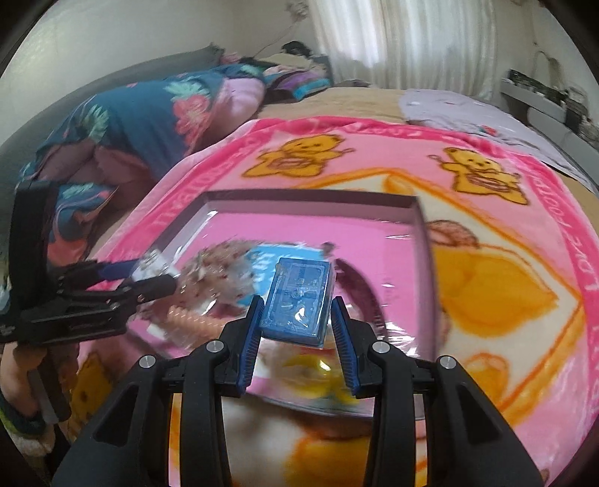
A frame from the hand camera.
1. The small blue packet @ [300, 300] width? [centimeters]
About 3.0 centimeters across.
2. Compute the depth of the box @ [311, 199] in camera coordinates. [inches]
Somewhere near 11.2 inches.
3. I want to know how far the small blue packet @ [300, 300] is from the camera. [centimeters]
10.7 centimeters.
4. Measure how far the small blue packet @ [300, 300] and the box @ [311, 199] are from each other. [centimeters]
Straight line: 19.7 centimeters.
